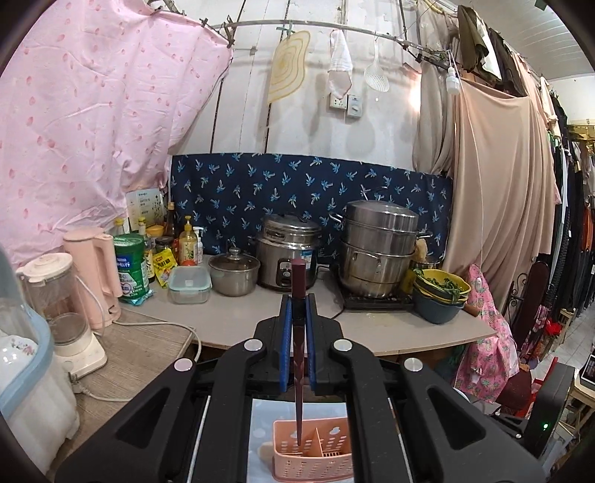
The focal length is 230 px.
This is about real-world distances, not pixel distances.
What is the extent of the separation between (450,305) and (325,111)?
1.050m

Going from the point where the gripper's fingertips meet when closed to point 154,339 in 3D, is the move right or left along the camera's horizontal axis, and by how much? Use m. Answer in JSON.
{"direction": "left", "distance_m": 0.350}

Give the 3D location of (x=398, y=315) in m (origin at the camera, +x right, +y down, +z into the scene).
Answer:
(0.368, 0.273, 0.750)

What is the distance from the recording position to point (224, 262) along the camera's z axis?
2.525ft

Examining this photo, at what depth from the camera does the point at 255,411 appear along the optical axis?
0.371m

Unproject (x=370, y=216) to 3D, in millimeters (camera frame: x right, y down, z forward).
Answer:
(235, -80, 712)

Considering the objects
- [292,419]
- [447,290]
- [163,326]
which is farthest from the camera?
[447,290]

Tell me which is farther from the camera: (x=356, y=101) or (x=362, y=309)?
(x=356, y=101)

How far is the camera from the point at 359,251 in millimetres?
742

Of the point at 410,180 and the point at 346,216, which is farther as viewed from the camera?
the point at 410,180

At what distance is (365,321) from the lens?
70.2cm

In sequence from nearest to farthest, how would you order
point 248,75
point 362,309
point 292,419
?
point 292,419
point 362,309
point 248,75

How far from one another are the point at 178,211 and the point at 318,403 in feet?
3.371

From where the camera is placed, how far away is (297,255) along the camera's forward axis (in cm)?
80.7

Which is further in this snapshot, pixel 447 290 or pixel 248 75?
pixel 248 75

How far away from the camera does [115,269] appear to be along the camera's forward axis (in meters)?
0.409

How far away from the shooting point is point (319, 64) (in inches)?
38.02

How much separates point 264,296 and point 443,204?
38.47 inches

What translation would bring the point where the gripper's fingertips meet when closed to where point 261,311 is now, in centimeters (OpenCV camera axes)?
(-11.9, 19.3, 57.5)

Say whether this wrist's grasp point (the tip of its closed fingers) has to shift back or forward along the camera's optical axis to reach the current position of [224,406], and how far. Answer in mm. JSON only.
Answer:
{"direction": "back", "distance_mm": 87}

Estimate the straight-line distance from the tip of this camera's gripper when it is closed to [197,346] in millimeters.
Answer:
556

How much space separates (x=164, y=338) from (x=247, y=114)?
105.6 centimetres

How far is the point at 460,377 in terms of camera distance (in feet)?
2.287

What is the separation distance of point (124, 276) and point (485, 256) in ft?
5.363

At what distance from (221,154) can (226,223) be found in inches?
13.23

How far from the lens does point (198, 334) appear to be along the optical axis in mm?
538

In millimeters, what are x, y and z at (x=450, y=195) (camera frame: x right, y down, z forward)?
(807, -241, 1006)
